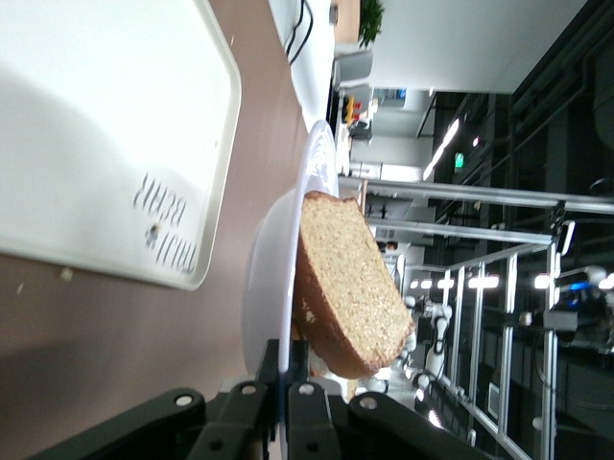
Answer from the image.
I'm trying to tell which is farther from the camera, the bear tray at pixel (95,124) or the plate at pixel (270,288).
the bear tray

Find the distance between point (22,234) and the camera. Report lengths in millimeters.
about 197 millimeters

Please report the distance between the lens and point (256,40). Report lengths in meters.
about 0.551 meters

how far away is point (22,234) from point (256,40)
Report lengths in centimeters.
about 46.3 centimeters

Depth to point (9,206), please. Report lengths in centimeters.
about 18.8 centimeters

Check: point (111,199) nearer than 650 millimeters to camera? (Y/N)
Y

